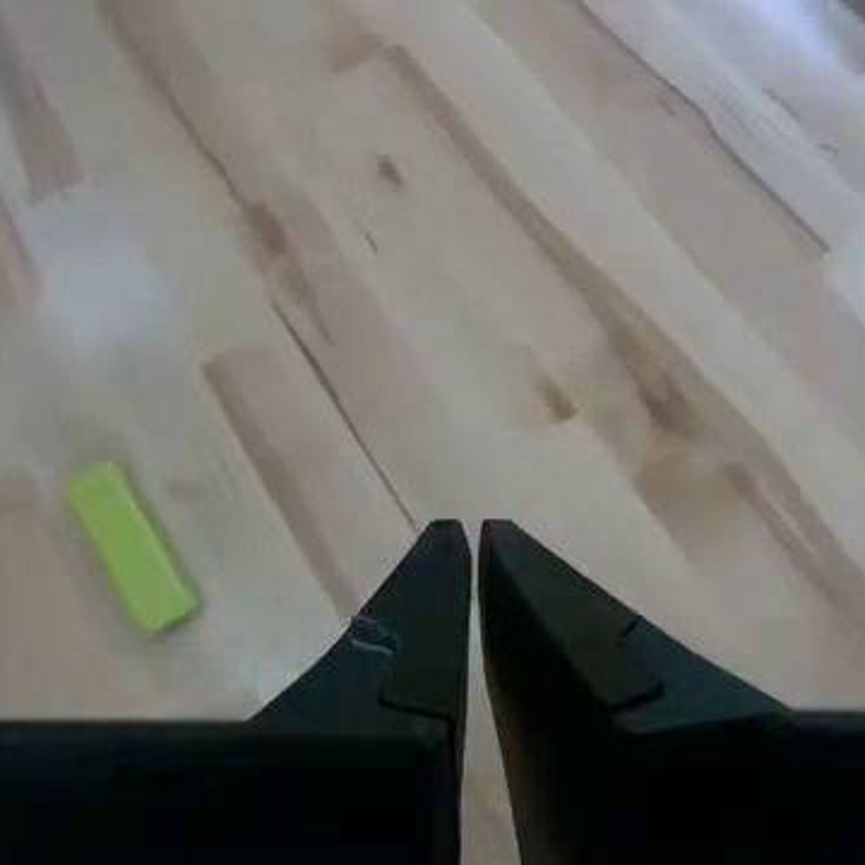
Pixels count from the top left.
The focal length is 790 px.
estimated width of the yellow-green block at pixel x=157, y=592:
24 millimetres.
